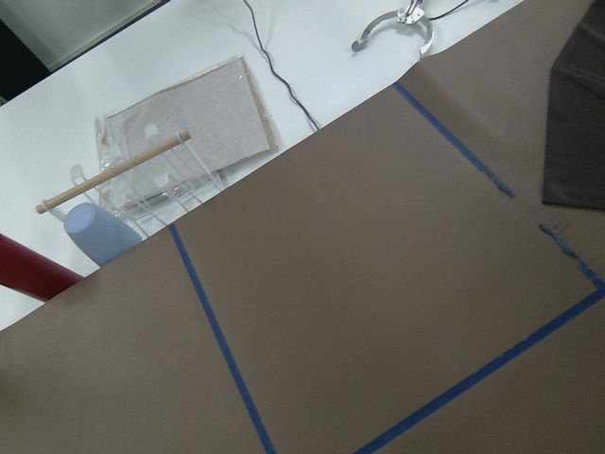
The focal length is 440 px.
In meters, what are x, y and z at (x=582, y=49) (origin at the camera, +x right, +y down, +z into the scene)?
(0.397, -0.256, 0.620)

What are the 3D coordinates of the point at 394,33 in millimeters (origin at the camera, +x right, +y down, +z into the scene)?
(181, -388, 869)

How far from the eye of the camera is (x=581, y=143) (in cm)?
55.8

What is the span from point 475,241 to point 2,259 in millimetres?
641

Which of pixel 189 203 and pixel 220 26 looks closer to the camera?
pixel 189 203

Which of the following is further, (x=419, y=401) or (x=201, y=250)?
(x=201, y=250)

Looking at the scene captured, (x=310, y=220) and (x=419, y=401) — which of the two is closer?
(x=419, y=401)

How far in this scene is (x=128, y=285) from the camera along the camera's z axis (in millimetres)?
638

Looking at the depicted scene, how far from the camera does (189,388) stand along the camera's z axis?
54.7 cm

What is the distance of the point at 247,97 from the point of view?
878 mm

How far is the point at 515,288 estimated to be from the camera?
502 mm

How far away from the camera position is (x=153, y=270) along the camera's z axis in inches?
25.09

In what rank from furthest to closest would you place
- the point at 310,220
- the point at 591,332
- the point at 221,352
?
the point at 310,220 > the point at 221,352 > the point at 591,332

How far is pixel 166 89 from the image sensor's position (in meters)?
0.948

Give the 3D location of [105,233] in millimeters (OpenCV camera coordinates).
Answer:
(-293, 5, 652)

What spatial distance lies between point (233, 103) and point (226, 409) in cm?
58.9

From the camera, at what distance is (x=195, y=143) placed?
85.6cm

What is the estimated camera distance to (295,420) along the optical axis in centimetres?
49.9

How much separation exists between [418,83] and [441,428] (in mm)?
477

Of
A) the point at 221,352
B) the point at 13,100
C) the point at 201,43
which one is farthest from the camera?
the point at 13,100

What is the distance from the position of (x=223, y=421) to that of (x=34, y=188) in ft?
2.260

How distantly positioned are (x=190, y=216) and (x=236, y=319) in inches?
7.32

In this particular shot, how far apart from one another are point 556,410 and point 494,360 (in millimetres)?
71
